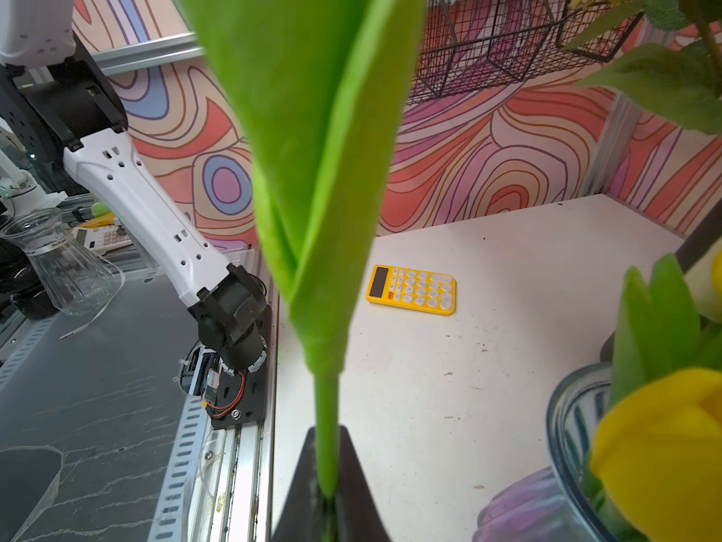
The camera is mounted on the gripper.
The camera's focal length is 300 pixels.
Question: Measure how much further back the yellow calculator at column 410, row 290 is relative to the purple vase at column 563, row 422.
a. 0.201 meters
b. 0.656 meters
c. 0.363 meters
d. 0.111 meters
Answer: c

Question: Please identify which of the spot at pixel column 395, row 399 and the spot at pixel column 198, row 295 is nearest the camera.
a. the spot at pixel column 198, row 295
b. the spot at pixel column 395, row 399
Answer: a

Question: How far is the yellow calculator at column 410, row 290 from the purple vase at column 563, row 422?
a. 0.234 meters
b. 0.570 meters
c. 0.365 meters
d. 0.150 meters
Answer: c

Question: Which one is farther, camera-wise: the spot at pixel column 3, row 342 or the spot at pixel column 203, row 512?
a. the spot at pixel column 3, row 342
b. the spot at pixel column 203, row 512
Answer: a

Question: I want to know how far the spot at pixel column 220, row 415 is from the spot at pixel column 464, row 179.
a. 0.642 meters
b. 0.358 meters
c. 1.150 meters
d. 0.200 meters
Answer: a

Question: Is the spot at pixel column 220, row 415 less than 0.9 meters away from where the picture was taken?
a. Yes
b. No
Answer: a

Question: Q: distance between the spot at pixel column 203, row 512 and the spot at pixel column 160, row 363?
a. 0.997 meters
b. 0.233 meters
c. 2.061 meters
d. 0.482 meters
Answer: b

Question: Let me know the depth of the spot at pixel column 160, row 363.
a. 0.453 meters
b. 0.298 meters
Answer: a

